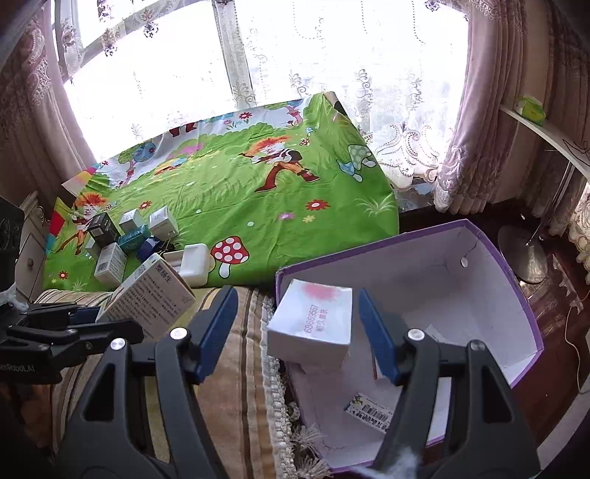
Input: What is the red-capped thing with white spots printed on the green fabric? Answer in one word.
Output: Mushroom
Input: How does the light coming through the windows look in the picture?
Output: Very bright and overexposed
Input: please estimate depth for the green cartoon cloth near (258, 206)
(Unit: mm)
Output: 375
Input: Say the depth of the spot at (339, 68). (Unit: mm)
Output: 635
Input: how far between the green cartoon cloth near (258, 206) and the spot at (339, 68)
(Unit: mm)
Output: 617
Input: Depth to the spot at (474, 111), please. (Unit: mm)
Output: 594
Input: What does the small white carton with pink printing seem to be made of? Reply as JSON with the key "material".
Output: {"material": "cardboard"}
